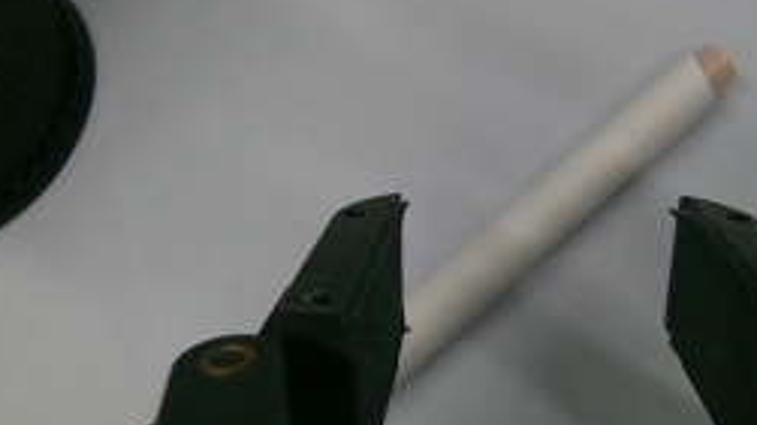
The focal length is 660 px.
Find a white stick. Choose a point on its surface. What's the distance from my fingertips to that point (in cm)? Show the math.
Where the fingertips would meet: pixel (523, 246), depth ~ 11.2 cm
White stick: pixel (508, 248), depth ~ 13.9 cm
Forward = object depth - fingertip depth = 13.9 - 11.2 = 2.7 cm
Right of the fingertips ~ -0.1 cm
Down from the fingertips ~ 0.3 cm
Total distance = sqrt(forward**2 + right**2 + down**2) = sqrt(2.7**2 + (-0.1)**2 + 0.3**2) = 2.7 cm
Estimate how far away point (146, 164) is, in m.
0.160
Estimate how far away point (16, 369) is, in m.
0.149
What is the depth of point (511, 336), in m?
0.140
